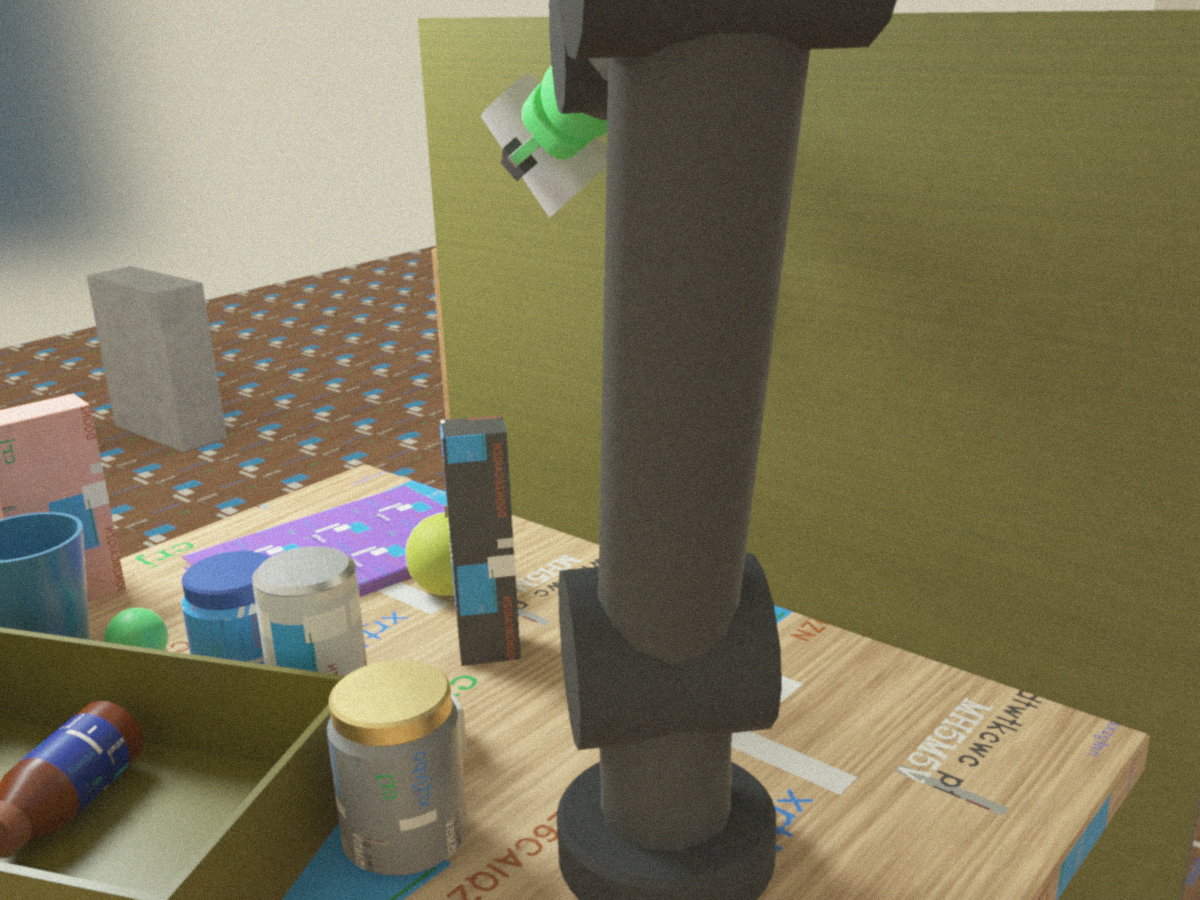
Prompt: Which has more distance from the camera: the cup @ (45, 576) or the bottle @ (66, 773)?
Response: the cup

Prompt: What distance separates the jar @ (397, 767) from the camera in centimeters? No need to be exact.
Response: 64 cm

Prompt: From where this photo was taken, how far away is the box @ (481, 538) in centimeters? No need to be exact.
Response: 85 cm

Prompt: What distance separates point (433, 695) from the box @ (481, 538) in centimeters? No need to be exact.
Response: 20 cm

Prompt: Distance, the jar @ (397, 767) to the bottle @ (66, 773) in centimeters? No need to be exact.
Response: 22 cm

